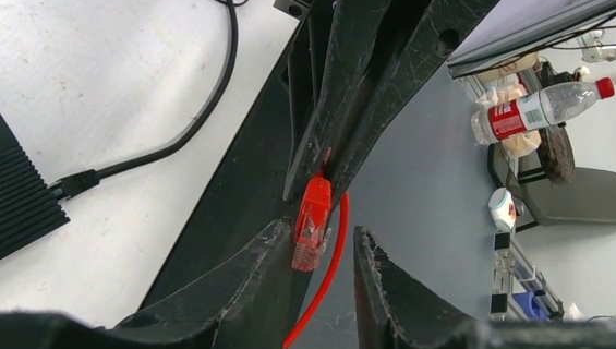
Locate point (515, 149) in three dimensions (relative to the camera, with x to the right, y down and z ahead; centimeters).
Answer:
(40.3, -4.7, 89.1)

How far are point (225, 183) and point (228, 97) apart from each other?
8.0 centimetres

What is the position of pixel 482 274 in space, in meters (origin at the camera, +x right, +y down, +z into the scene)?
(0.277, 0.158, 0.729)

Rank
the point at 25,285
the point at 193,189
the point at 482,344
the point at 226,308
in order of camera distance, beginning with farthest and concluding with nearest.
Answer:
the point at 193,189 > the point at 25,285 > the point at 226,308 > the point at 482,344

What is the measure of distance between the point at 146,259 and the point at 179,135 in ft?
0.329

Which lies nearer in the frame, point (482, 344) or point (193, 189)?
point (482, 344)

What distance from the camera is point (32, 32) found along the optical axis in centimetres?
31.5

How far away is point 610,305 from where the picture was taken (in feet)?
7.029

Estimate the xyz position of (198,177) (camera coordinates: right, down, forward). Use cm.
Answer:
(-8.6, 0.2, 38.3)

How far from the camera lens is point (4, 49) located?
0.301 meters

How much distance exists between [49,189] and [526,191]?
230.4 cm

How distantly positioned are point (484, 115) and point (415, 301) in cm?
80.7

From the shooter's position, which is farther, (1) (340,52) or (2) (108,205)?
(2) (108,205)

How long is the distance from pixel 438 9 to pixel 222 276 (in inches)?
4.46

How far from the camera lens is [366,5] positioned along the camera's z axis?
157 mm

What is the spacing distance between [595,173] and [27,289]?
2.605 m

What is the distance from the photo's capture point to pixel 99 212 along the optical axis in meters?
0.319

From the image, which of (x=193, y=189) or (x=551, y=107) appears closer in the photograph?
(x=193, y=189)

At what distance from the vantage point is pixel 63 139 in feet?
1.028

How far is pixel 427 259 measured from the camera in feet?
2.020

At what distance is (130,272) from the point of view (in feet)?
1.060

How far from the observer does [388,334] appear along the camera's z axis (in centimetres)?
6.6

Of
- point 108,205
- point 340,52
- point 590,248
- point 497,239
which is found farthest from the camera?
point 590,248
